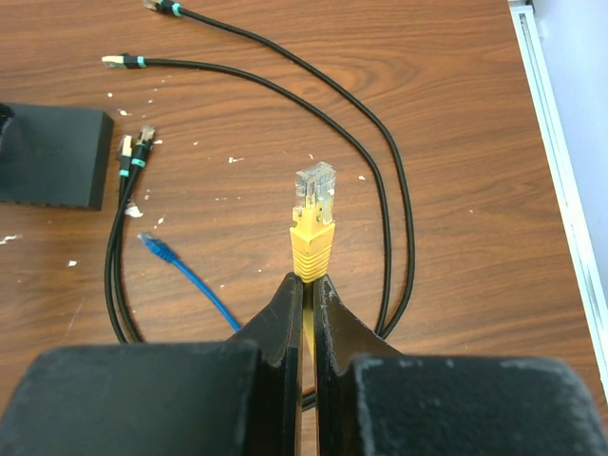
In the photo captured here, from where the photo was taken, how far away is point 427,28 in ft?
1.43

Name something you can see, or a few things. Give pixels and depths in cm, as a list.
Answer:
- yellow boot [312, 242]: 12.0 cm
- switch [52, 154]: 36.5 cm
- plug [314, 181]: 10.9 cm

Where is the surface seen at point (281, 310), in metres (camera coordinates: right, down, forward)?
(-0.008, 0.021, 0.101)

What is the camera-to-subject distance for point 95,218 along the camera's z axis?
38.3cm

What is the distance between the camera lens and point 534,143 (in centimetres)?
42.3

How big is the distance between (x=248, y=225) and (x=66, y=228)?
18.5 cm

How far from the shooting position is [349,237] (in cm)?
39.4

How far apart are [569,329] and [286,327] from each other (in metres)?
0.42

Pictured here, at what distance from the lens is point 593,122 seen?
43.3 cm

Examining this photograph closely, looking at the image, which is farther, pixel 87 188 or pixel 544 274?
pixel 544 274

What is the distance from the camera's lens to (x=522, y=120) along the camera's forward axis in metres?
0.43

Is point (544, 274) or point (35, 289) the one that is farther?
point (544, 274)

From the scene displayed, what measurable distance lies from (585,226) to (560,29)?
0.813 feet

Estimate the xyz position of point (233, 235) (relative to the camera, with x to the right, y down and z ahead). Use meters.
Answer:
(-0.081, 0.001, 0.388)

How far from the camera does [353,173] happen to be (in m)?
0.41

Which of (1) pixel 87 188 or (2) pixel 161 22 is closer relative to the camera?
(1) pixel 87 188

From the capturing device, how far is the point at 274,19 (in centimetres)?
42.7

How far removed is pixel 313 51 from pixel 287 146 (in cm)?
11.8
